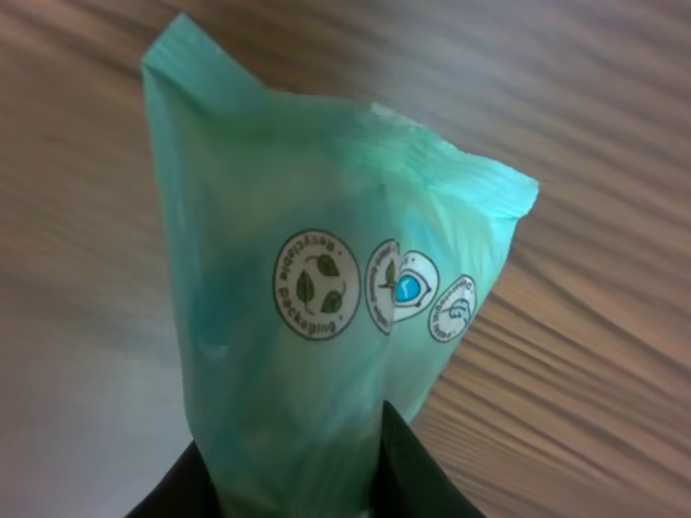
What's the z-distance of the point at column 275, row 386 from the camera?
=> Its depth is about 74 millimeters.
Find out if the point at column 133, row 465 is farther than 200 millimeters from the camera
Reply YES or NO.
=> NO
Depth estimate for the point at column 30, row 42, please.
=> 110 millimeters.
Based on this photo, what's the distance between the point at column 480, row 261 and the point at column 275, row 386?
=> Just about 77 millimeters.
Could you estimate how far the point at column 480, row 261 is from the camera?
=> About 131 millimeters from the camera.
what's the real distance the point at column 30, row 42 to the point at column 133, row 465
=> The distance is about 132 millimeters.
